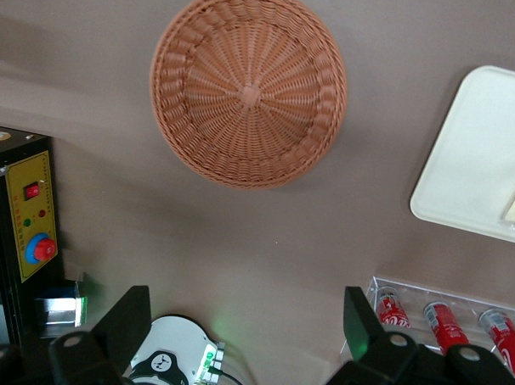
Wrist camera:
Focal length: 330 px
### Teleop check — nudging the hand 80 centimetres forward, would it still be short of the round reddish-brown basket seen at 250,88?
no

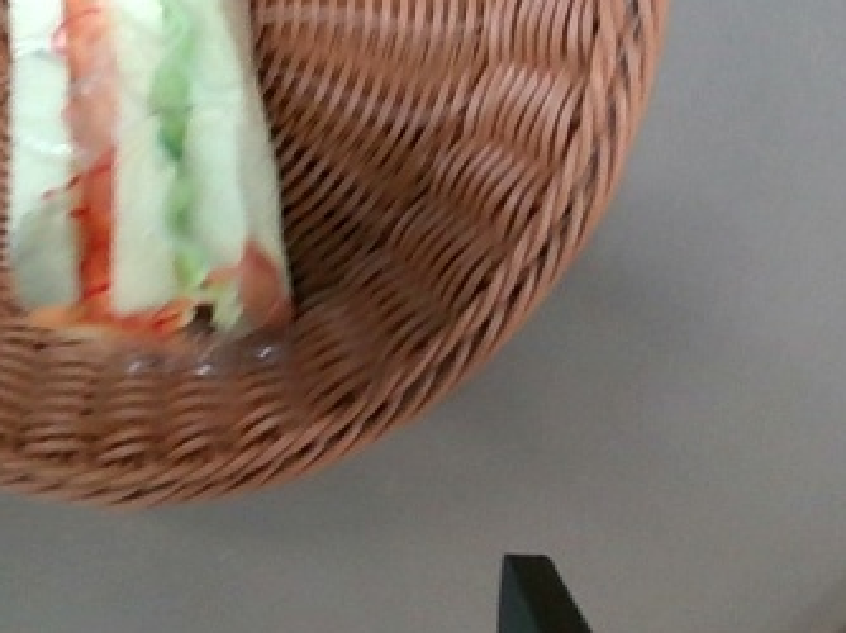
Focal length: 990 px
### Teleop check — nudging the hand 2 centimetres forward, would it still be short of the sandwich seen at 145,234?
yes

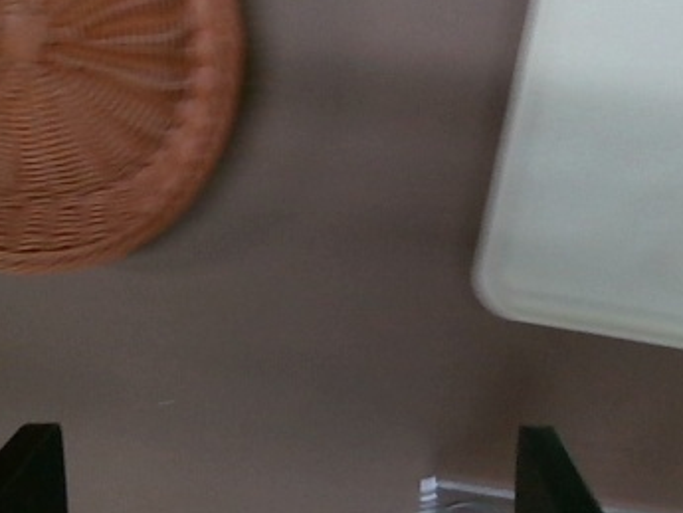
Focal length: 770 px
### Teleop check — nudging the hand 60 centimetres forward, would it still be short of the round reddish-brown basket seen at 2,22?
no

